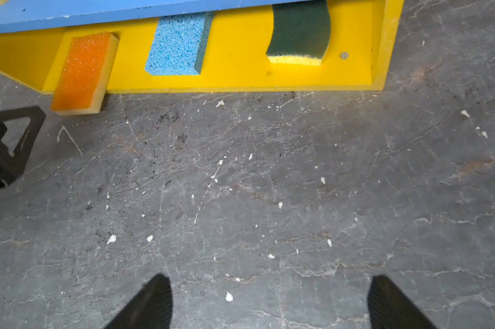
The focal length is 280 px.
> From the camera, which is not to the right of the other, the rectangular orange foam sponge near column 82, row 84 or the blue sponge near column 181, row 31?
the rectangular orange foam sponge
> To make the rectangular orange foam sponge near column 82, row 84's bounding box enclose the blue sponge near column 181, row 31 as well, do you extend it on the right or left side?
right
> If someone viewed this photo upside down, would the blue sponge near column 181, row 31 look higher than the rectangular orange foam sponge near column 82, row 84 to them?
no
> If the picture were mirrored top-to-bottom, would the blue sponge near column 181, row 31 then sit nearer the bottom edge than the rectangular orange foam sponge near column 82, row 84?
yes
